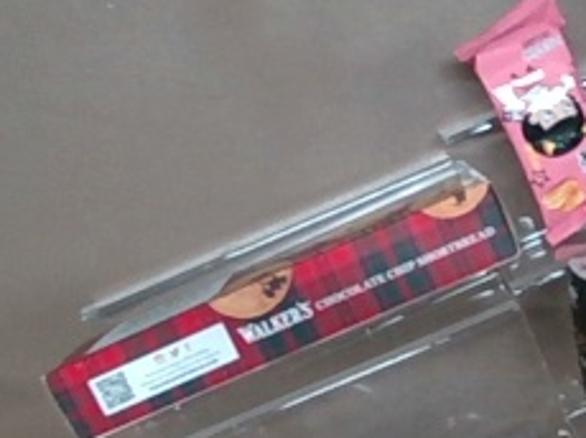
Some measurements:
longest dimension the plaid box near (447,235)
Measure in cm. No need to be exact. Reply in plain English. The object referred to as the plaid box near (447,235) is roughly 23 cm long.
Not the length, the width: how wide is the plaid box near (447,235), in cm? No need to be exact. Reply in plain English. The real-world width of the plaid box near (447,235) is close to 4 cm.
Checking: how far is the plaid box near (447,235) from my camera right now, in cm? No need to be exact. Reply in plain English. The camera is separated from the plaid box near (447,235) by 47 cm.
